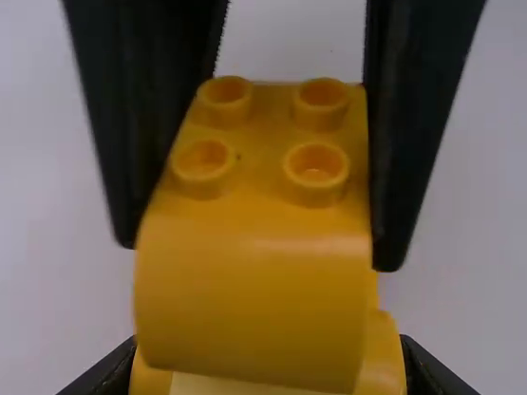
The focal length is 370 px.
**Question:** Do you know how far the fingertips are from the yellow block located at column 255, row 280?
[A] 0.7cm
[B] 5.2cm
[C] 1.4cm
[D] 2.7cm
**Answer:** B

